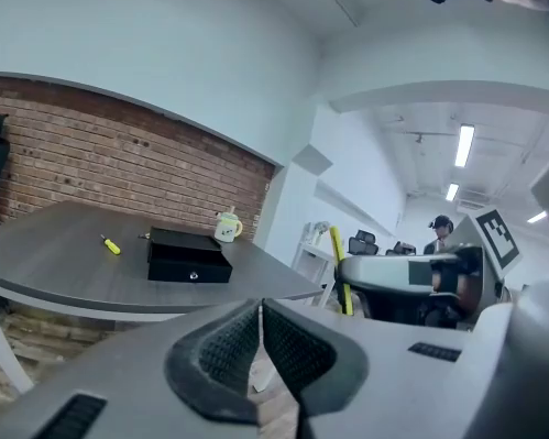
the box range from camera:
49.3 cm
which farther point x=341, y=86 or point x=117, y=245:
point x=341, y=86
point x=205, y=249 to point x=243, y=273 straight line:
17.2 cm
